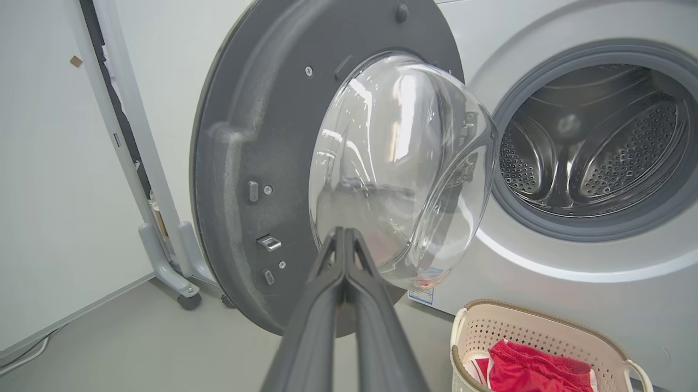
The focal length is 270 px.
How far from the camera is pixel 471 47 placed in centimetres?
45.7

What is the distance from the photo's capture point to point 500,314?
564 millimetres

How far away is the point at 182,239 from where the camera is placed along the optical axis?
32.46 inches

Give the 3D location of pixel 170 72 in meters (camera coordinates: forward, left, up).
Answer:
(0.660, 0.447, 0.295)

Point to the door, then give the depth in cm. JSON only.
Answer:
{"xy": [245, 163], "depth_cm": 19.7}

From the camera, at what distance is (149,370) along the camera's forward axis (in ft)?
1.941

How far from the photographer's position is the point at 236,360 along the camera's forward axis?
61.1 centimetres

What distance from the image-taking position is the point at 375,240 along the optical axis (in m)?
0.260

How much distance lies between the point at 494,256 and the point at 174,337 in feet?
2.620

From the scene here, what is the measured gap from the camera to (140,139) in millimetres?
729

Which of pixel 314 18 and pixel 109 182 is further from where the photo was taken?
pixel 109 182

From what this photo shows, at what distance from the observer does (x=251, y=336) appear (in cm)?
66.5

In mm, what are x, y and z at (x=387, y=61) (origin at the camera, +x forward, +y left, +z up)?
(272, -41, 131)

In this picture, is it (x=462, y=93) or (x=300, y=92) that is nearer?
(x=300, y=92)

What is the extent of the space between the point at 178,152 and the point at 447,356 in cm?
87.7

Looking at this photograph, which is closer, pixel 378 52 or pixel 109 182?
pixel 378 52

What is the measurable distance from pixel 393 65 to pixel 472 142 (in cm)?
13.2

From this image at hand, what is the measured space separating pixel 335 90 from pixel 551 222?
1.645 ft
